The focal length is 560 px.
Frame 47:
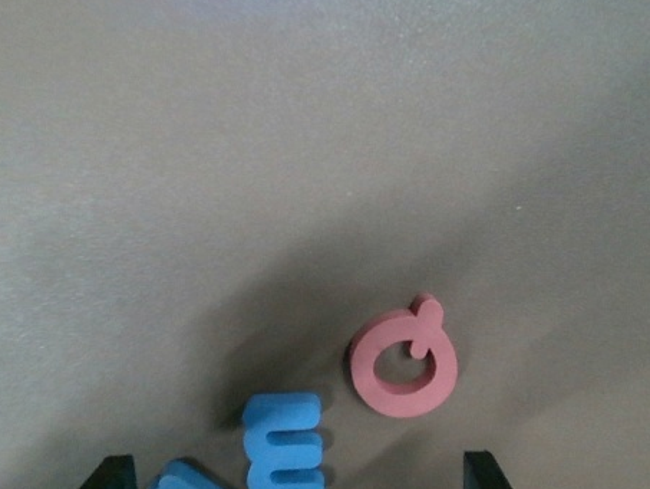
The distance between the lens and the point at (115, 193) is 16.3 cm.
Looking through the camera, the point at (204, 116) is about 15.8 cm away.
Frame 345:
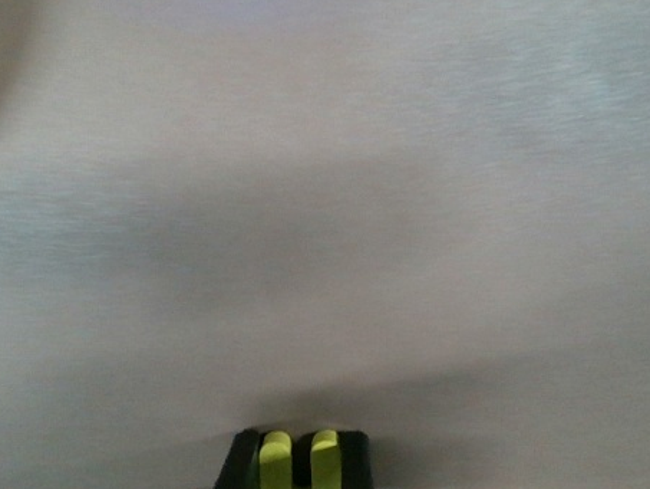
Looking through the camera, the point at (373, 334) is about 14.9 cm away.
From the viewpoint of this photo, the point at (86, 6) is 14.0 cm away.
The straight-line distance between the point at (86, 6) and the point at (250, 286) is 8.1 cm.
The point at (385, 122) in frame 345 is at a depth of 14.1 cm.
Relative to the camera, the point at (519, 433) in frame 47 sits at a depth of 17.7 cm.
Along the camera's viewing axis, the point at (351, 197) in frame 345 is 14.4 cm out.
